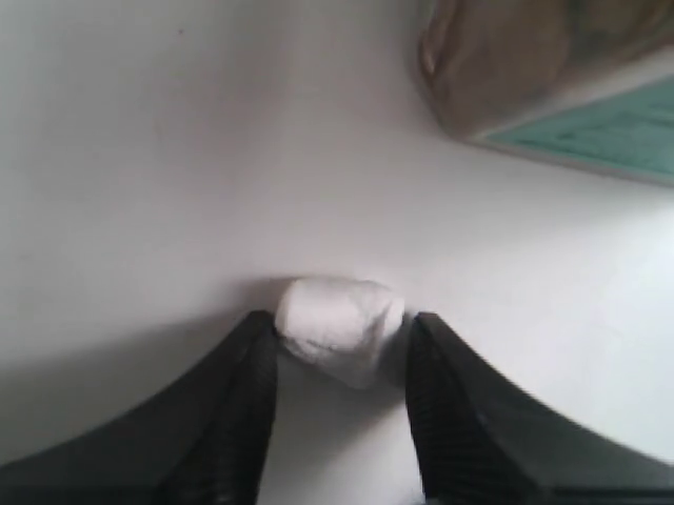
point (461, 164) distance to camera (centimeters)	12.8
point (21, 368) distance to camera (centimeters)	13.0
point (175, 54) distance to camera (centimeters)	12.5
